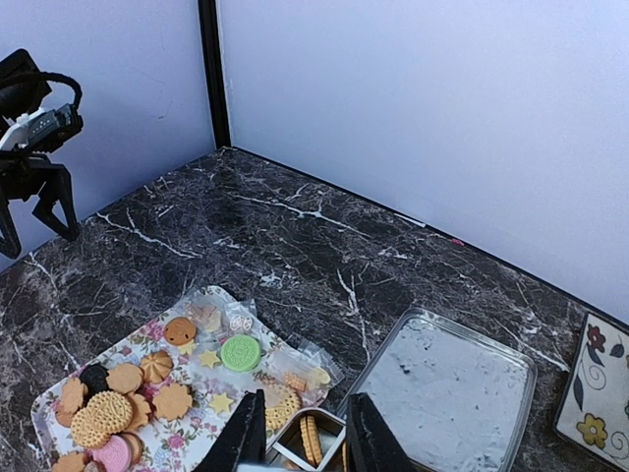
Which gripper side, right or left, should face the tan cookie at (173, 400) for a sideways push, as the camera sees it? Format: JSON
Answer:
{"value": "left"}
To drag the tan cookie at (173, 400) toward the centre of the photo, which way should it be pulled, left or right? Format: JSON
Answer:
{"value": "right"}
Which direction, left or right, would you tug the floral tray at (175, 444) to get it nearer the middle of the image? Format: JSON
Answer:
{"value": "right"}
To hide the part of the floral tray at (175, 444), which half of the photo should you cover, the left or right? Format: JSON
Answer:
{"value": "left"}
